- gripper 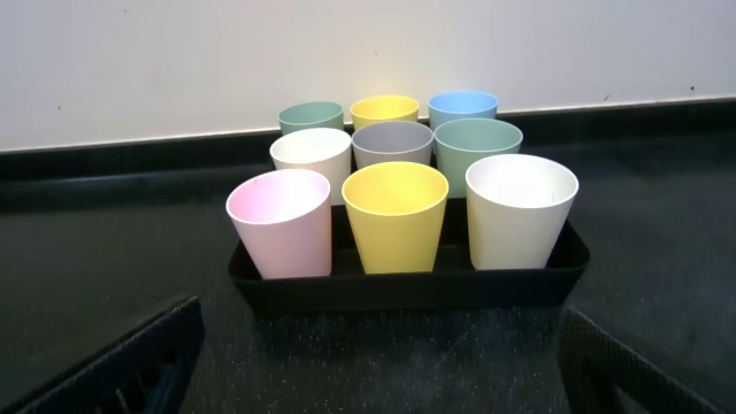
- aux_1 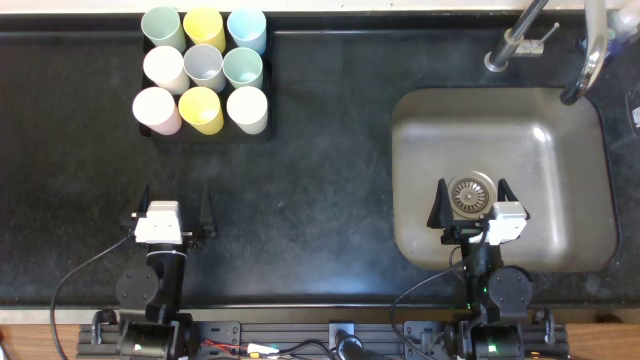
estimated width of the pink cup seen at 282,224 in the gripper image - 7 cm
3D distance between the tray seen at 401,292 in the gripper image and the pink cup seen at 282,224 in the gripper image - 10 cm
